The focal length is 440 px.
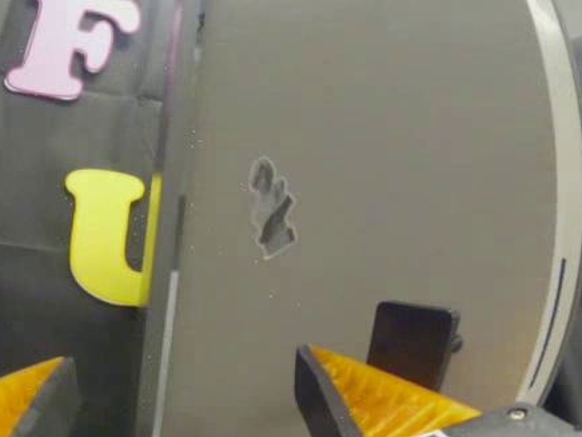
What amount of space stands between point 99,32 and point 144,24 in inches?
5.64

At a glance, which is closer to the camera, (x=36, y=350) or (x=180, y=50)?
(x=180, y=50)

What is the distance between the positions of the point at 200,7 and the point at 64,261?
2.541 feet

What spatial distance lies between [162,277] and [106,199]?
0.696 m

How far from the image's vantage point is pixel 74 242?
2.924ft

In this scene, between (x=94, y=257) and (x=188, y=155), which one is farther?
(x=94, y=257)

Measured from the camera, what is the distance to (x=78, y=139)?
920mm

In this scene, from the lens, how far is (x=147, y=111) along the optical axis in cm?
102.0

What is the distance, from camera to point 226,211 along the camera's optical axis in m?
0.304

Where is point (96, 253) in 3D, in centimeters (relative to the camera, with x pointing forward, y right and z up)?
(92.0, -44.4, -10.4)

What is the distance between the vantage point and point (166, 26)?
106.4 centimetres

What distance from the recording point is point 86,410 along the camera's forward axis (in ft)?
2.913

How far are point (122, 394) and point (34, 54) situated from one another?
3.359ft

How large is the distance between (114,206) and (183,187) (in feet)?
2.264

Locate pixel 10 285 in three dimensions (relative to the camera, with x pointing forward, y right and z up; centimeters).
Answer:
(80.6, -61.3, -20.1)

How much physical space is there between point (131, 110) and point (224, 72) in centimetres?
78.3

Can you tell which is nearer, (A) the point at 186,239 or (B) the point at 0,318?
(A) the point at 186,239

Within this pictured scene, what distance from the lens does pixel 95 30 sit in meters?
0.942

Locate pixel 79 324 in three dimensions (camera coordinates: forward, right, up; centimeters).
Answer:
(89.0, -47.2, -30.2)

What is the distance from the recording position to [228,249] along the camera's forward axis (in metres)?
0.296

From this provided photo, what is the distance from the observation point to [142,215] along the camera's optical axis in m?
0.988
